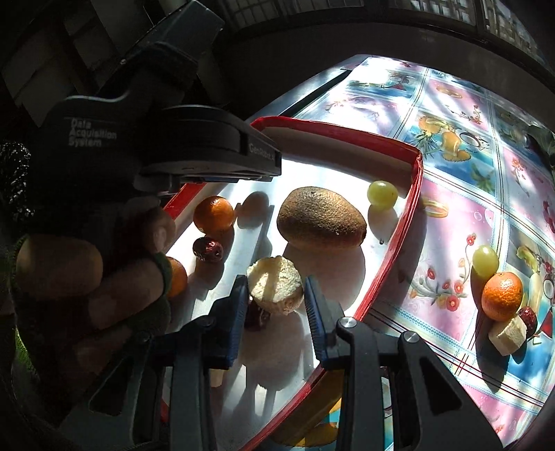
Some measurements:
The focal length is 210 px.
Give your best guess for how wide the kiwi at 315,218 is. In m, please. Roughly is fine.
0.04
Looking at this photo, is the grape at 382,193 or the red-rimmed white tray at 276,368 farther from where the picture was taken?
grape
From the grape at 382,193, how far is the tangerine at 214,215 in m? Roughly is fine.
0.14
